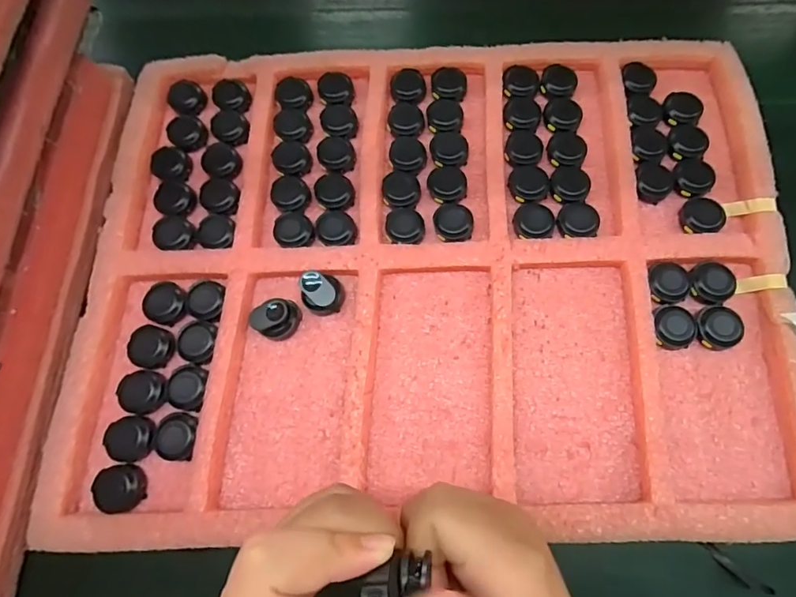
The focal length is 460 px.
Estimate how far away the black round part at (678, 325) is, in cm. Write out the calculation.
Endpoints: (675, 305), (675, 349)
True size ≈ 3.1 cm
Size in the image = 349 - 305 = 44 px
Depth = focal length × true size / size in the image = 460 × 3.1 / 44 = 32.4 cm
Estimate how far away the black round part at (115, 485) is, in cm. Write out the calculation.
Endpoints: (91, 489), (146, 489)
True size ≈ 3.7 cm
Size in the image = 146 - 91 = 55 px
Depth = focal length × true size / size in the image = 460 × 3.7 / 55 = 30.9 cm
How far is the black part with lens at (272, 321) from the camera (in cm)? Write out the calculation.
Endpoints: (248, 319), (301, 319)
True size ≈ 3.7 cm
Size in the image = 301 - 248 = 53 px
Depth = focal length × true size / size in the image = 460 × 3.7 / 53 = 32.1 cm
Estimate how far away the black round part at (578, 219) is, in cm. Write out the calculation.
Endpoints: (556, 219), (600, 219)
True size ≈ 3.2 cm
Size in the image = 600 - 556 = 44 px
Depth = focal length × true size / size in the image = 460 × 3.2 / 44 = 33.5 cm
